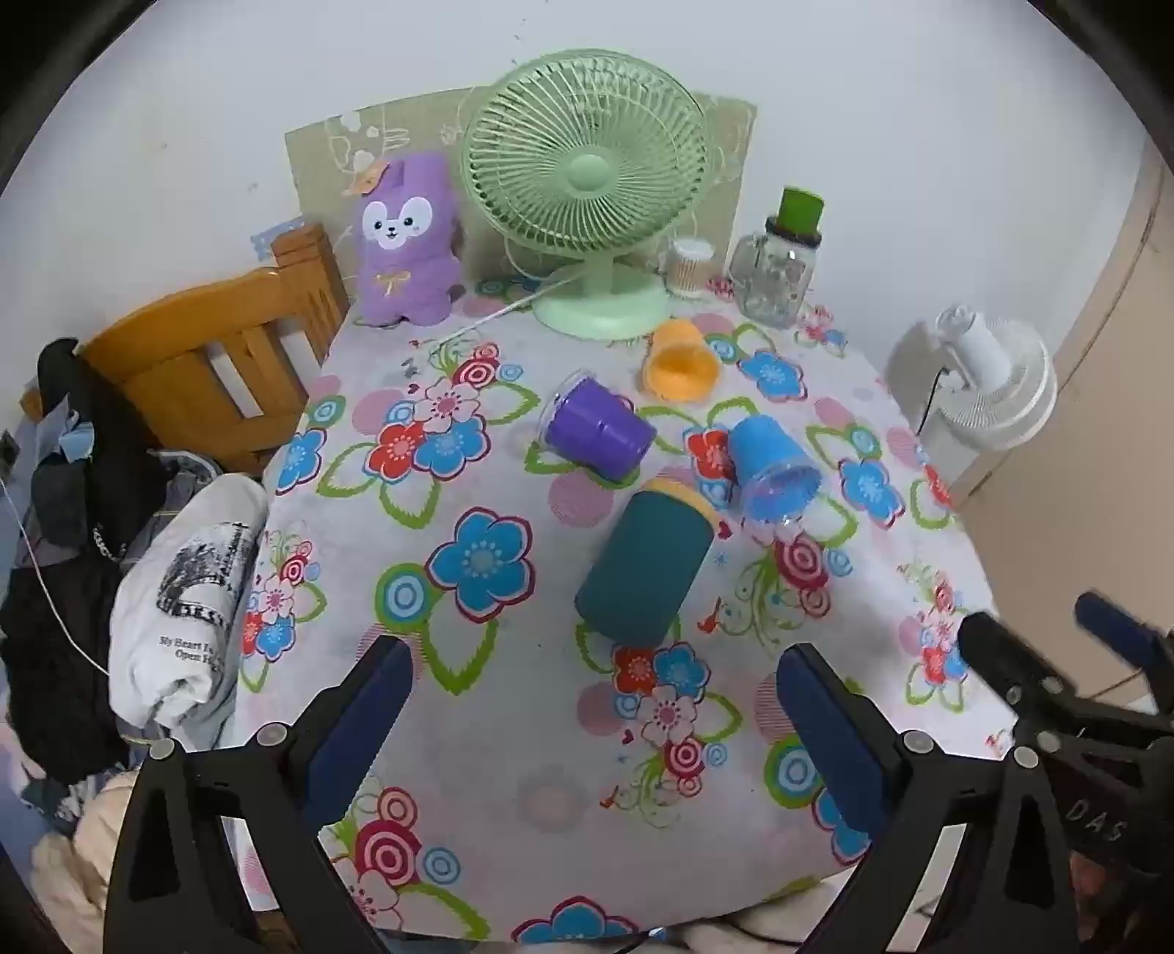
Looking at this photo, what's the depth of the cotton-swab tub? Use mm. Reply in plain English. Relative to the camera, the cotton-swab tub sits at a depth of 521 millimetres.
Give the depth of the blue cup at <775, 467> relative to the camera. Use mm. Reply in plain English. In this image, the depth of the blue cup at <775, 467> is roughly 313 millimetres.
How far into the scene is the green table fan, counting from the camera? Use mm. Reply in plain English. The z-distance from the camera to the green table fan is 302 millimetres.
For a 200 millimetres opening, is the purple cup at <599, 434> narrow enough? yes
Checking: how far is the green lid from my camera right now? Use mm. Reply in plain English. The green lid lies at roughly 402 millimetres from the camera.
Check which of the flowered tablecloth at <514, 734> and the orange cup at <679, 360> is farther from the camera. Reply in plain English. Comparing how far the flowered tablecloth and the orange cup at <679, 360> are from the camera, the farther is the orange cup.
Estimate how far from the lens the purple plush toy is. Use mm. Reply in plain English. The range from the camera to the purple plush toy is 426 millimetres.
